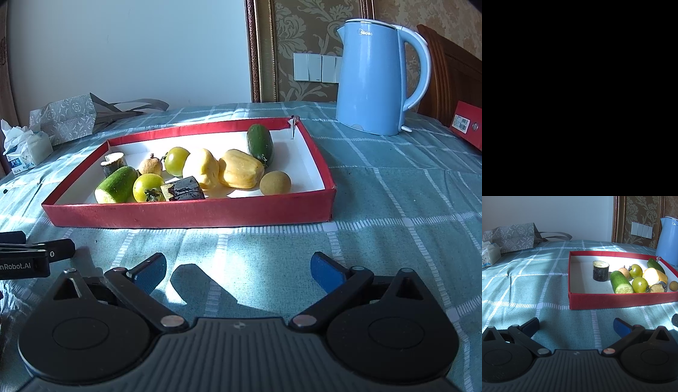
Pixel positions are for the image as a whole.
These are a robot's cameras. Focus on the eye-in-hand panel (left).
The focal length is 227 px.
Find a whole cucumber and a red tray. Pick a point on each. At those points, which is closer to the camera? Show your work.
Whole cucumber: at (260, 144), depth ≈ 25.8 cm
Red tray: at (193, 212), depth ≈ 18.0 cm
Compare the depths: 18.0 < 25.8
Closer: red tray
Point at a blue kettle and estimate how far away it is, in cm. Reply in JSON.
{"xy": [376, 78], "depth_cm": 31.8}
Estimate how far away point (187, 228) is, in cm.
19.7
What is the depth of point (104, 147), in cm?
32.5
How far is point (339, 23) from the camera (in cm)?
47.7
